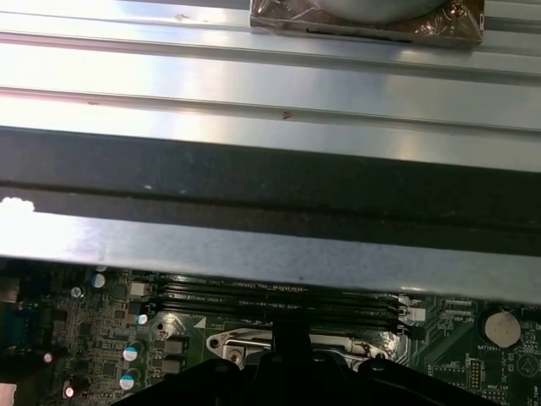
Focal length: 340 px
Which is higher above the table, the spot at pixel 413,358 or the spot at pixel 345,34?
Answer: the spot at pixel 413,358
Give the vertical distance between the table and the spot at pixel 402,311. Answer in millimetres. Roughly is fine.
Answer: 44 millimetres
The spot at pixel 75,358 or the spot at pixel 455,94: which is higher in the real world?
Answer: the spot at pixel 75,358
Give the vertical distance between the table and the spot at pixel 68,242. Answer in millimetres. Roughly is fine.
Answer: 179 millimetres
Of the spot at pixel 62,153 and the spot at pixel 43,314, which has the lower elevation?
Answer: the spot at pixel 43,314
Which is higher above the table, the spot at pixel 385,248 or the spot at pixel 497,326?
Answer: the spot at pixel 385,248
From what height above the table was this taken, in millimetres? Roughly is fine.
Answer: 227 millimetres
